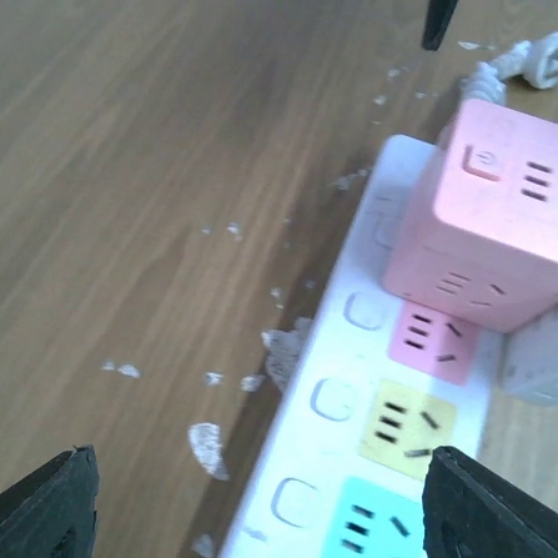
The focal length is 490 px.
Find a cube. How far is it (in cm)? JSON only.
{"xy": [512, 212], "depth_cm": 16.2}
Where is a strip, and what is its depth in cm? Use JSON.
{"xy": [287, 499], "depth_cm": 18.0}
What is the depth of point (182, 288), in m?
0.248
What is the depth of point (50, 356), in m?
0.233
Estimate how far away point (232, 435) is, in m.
0.220
